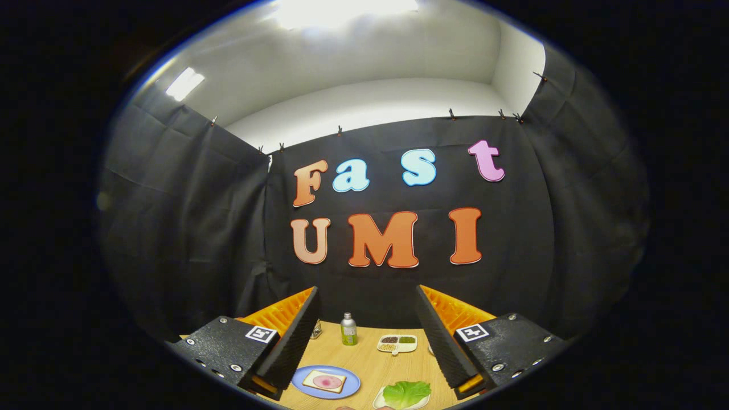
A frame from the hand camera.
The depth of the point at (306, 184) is 48.5 inches.
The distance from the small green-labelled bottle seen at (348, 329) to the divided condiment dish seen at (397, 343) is 9.0 inches.
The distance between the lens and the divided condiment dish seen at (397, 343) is 23.9 inches.
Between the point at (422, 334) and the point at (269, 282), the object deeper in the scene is the point at (269, 282).
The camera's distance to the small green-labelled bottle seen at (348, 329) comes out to 24.1 inches.
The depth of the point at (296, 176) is 50.6 inches.
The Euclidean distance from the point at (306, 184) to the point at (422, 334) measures 49.5 inches.
